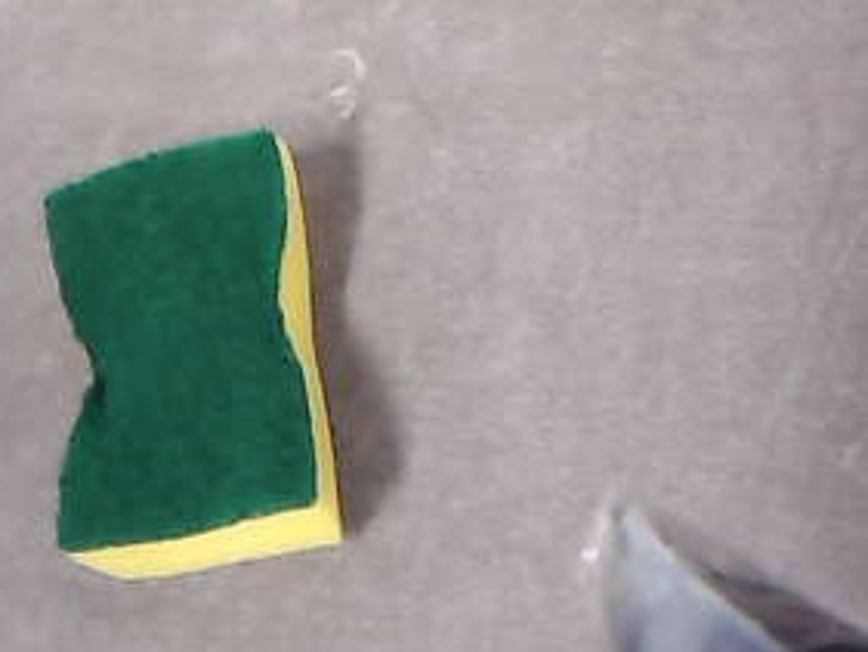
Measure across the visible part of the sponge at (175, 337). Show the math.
Real size ≈ 10.4 cm
Edges: (152, 154), (205, 568)
Size in pixels = √((205 − 152)² + (568 − 154)²) = 417 px
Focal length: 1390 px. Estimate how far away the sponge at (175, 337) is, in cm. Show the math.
Depth = focal length × real size ÷ size in pixels = 1390 × 10.4 ÷ 417 = 34.7 cm
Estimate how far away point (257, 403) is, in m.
0.32
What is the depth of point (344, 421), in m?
0.35
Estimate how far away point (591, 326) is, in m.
0.33
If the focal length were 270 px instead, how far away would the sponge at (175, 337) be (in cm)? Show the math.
Depth = focal length × real size ÷ size in pixels = 270 × 10.4 ÷ 417 = 6.7 cm
